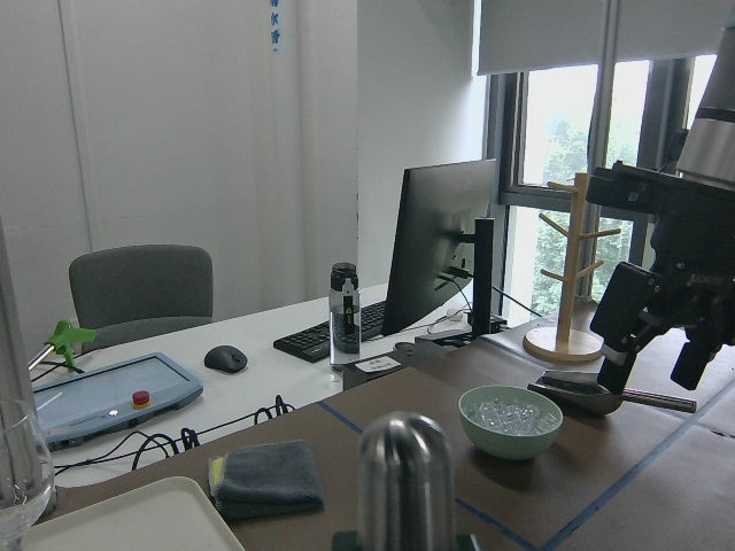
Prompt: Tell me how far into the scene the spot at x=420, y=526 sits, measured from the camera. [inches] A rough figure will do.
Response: About 5in from the camera.

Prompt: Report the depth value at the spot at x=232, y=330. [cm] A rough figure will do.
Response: The spot at x=232, y=330 sits about 141cm away.

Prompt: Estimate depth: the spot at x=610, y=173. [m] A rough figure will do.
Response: 0.38m or so.

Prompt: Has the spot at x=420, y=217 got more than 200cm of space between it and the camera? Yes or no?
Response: no

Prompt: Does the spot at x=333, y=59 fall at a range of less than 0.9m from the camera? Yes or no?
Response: no

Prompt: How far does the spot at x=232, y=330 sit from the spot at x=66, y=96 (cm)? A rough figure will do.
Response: Roughly 146cm in a straight line.

